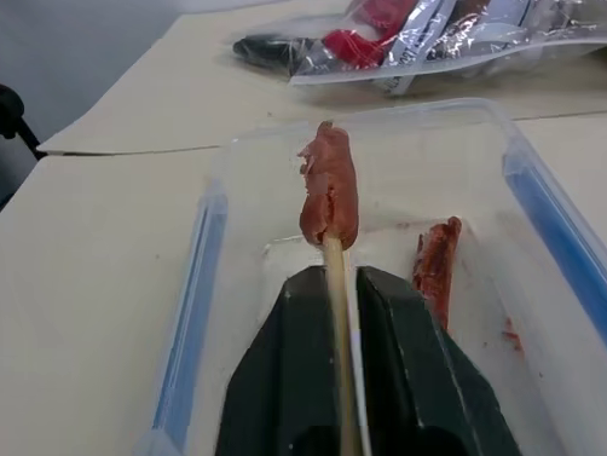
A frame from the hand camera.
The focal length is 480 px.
Give me the depth of the point at [310, 212]. Report lengths in centimeters. Roughly is fine. Just the number. 12
What's the range from the camera to the sausage at [328, 190] (centimeters)? Roughly is fine. Just the number. 13
